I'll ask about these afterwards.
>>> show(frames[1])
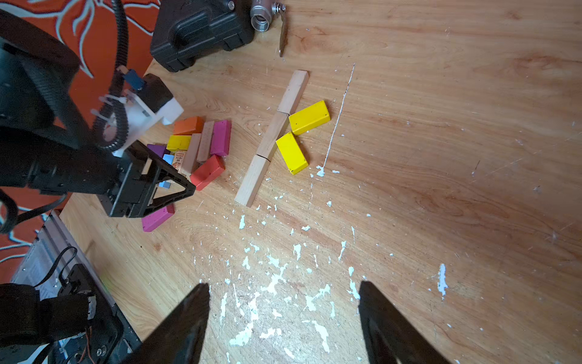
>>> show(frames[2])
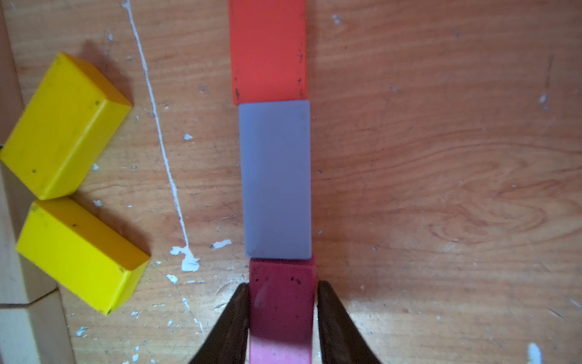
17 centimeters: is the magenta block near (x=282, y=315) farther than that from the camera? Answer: no
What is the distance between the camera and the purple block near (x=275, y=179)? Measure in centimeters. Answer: approximately 8.4 centimeters
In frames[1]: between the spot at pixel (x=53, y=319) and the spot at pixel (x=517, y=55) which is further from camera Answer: the spot at pixel (x=53, y=319)
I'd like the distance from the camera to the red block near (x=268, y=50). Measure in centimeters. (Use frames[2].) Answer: approximately 8.0 centimeters
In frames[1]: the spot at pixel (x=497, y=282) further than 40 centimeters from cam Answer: no
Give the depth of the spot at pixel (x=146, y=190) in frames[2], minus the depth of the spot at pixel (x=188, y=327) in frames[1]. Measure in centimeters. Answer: 3.3 centimeters
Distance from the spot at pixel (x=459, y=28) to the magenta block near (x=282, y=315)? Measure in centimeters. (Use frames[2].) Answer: approximately 13.2 centimeters
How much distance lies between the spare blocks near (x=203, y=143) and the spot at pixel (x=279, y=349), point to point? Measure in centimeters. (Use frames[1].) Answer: approximately 32.0 centimeters
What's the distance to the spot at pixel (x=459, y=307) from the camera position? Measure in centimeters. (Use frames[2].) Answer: approximately 9.6 centimeters
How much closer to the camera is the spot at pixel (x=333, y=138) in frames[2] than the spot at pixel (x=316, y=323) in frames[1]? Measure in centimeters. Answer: 15.0 centimeters
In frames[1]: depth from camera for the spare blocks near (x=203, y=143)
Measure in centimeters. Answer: approximately 37.9 centimeters
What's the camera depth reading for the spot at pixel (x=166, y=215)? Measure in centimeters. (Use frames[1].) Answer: approximately 36.5 centimeters
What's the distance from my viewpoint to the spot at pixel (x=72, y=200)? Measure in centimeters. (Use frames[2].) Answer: approximately 11.1 centimeters
